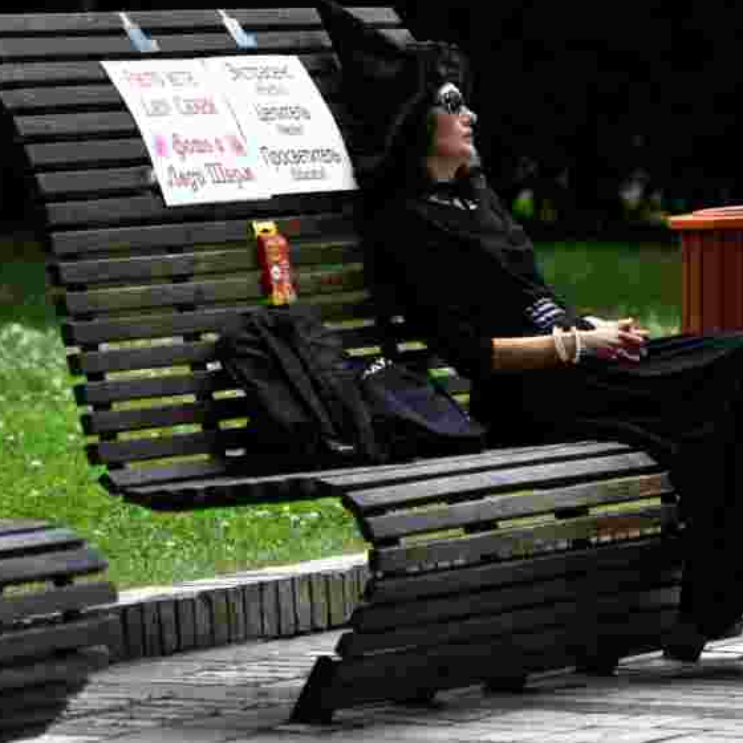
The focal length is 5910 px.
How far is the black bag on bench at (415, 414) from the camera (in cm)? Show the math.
Opposite edges: (374, 360), (465, 453)
True span ≈ 31.6 cm
Span in the image = √((465 − 374)² + (453 − 360)²) = 130 px
Distance from the camera = focal length × true span / span in the image = 5910 × 31.6 / 130 = 1436.6 cm
